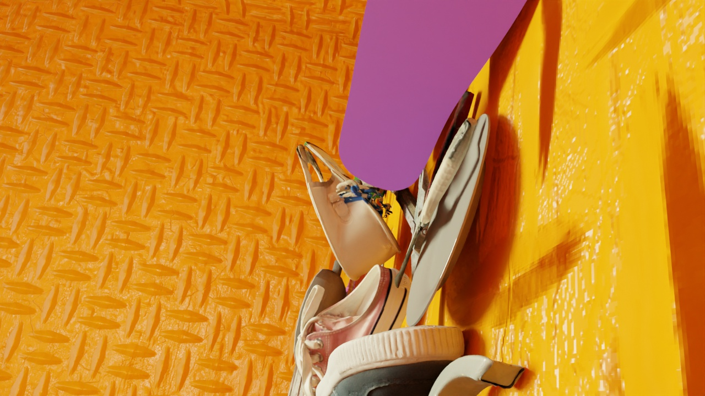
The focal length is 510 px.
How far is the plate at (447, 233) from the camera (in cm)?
40.8
